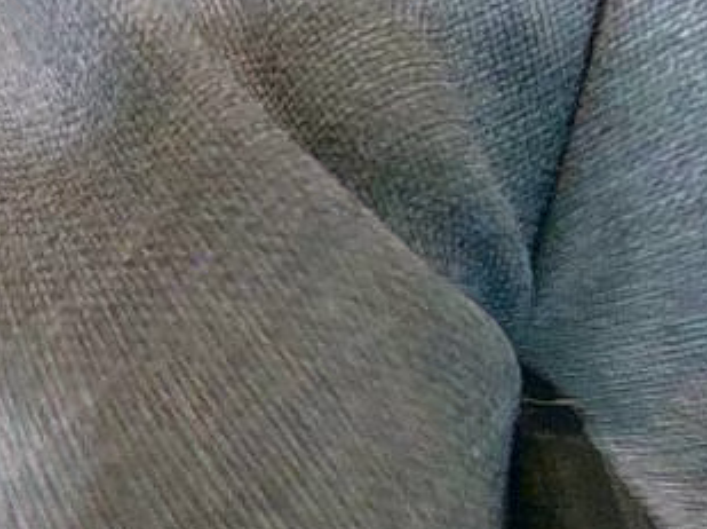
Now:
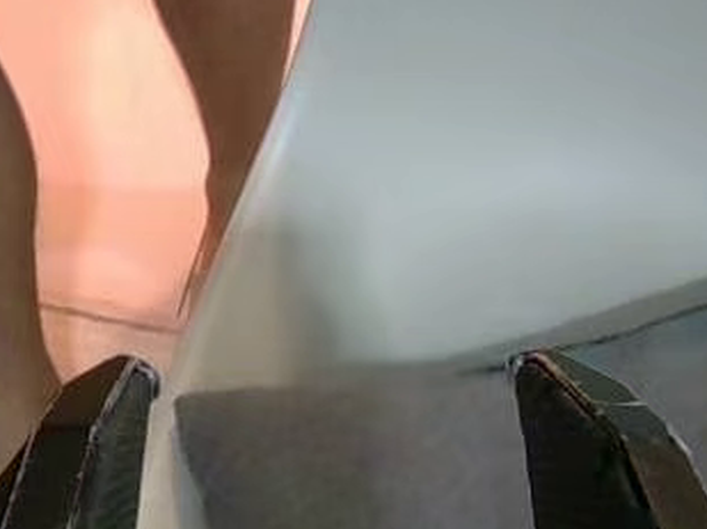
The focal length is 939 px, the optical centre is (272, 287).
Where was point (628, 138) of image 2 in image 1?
out of view
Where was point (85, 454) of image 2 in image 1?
on the gripper
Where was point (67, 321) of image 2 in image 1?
hidden
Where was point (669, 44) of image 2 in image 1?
out of view
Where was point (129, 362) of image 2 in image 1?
on the gripper
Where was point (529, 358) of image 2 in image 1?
on the gripper
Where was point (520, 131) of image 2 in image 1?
out of view
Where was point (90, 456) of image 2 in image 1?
on the gripper
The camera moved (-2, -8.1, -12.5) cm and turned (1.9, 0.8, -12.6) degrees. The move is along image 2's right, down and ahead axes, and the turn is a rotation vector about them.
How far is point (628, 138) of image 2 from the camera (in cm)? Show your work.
Match in image 1: out of view, so can't triangulate
Estimated depth ≈ 41.0 cm
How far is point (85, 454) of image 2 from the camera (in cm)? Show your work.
Match in image 1: it moves with the camera, so can't triangulate
Estimated depth ≈ 8.4 cm
